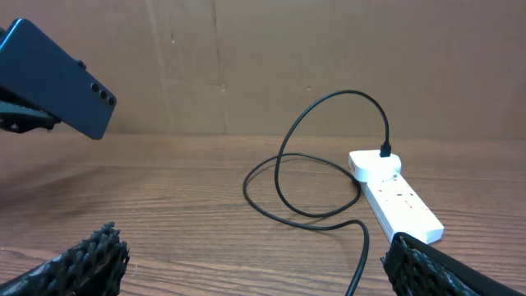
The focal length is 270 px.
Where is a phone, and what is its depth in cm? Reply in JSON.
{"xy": [53, 78], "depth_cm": 33.0}
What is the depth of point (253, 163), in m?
0.517
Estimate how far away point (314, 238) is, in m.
0.338
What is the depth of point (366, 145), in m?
0.563
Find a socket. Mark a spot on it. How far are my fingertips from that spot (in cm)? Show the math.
Where the fingertips would meet: at (260, 245), depth ~ 9.5 cm
Socket: at (394, 197), depth ~ 35.9 cm
Ahead = object depth - fingertip depth = 35.9 - 9.5 = 26.4 cm
Right of the fingertips ~ 18.2 cm
Down from the fingertips ~ 3.4 cm
Distance = sqrt(ahead**2 + right**2 + down**2) = sqrt(26.4**2 + 18.2**2 + 3.4**2) = 32.2 cm
